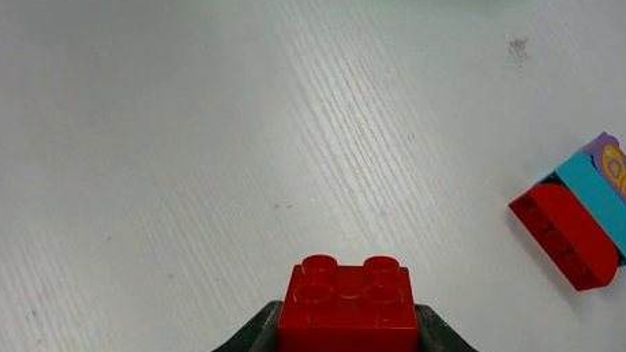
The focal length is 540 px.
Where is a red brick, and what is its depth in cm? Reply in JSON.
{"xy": [348, 328], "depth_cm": 11.8}
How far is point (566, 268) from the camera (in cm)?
29.7
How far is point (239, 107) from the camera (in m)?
0.31
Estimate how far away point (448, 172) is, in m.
0.31
